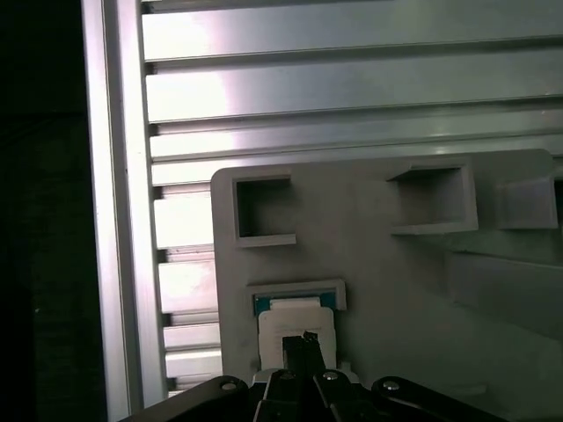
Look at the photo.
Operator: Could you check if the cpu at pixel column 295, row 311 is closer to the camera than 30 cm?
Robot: Yes.
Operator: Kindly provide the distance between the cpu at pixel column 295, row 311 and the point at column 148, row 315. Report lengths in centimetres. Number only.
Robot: 9.3
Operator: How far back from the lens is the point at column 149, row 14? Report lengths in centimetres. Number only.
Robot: 22.3
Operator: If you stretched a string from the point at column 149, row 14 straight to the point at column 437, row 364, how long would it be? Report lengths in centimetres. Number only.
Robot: 28.6
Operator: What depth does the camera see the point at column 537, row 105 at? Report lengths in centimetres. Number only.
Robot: 22.7
